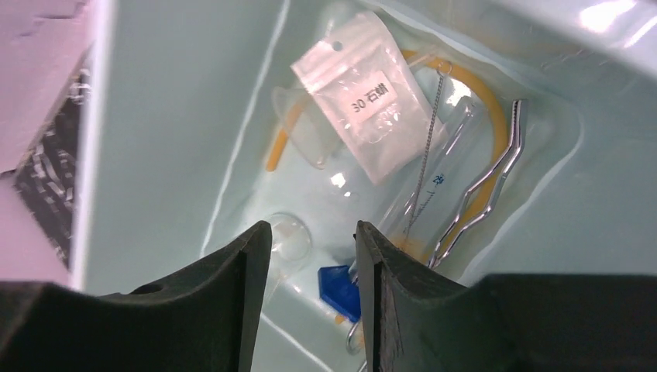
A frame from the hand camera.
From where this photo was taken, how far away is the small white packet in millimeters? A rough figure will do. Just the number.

203

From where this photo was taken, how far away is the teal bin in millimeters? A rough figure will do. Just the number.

173

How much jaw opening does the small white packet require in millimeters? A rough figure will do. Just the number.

58

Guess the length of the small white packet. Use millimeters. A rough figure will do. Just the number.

93

